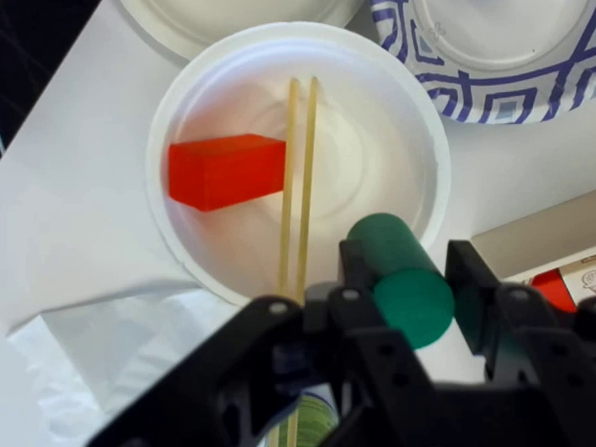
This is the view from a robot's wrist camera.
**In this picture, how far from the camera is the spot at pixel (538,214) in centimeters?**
Around 30.4 centimeters.

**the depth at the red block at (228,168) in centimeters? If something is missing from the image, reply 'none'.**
It's 25.0 centimeters away.

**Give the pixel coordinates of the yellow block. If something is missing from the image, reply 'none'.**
none

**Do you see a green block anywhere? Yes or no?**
yes

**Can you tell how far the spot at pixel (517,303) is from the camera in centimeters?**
Roughly 12.1 centimeters from the viewpoint.

